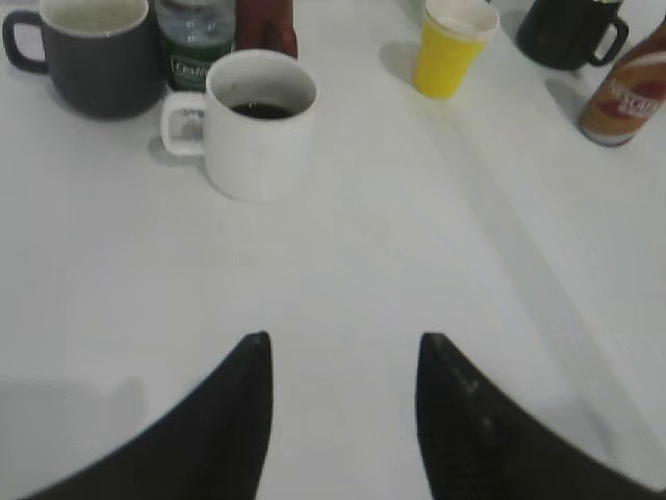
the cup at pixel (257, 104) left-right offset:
Left 0.066 m.
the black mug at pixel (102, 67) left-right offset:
Left 0.180 m.
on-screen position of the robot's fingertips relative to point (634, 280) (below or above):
Below.
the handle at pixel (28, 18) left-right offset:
Left 0.240 m.
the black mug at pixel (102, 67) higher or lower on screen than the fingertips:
Higher.
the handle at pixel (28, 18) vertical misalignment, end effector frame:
Up 0.084 m.
